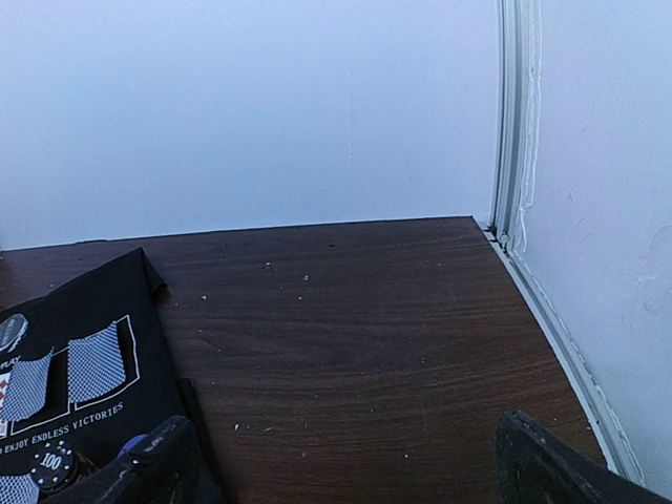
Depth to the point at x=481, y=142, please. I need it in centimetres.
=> 44 cm from the camera.
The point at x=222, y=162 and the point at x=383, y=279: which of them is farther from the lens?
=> I'd go with the point at x=222, y=162.
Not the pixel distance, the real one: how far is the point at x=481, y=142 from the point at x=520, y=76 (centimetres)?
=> The distance is about 11 cm.
